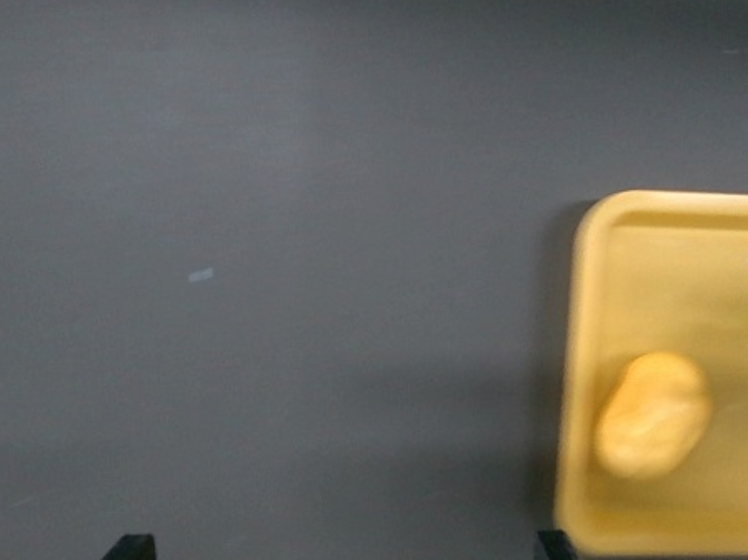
Input: If you stood in front of the camera facing into its lens, which hand would be on the side of the potato: right or left?
Output: left
Input: To back away from the potato, should the gripper move toward the left or right side of the image?
Output: left
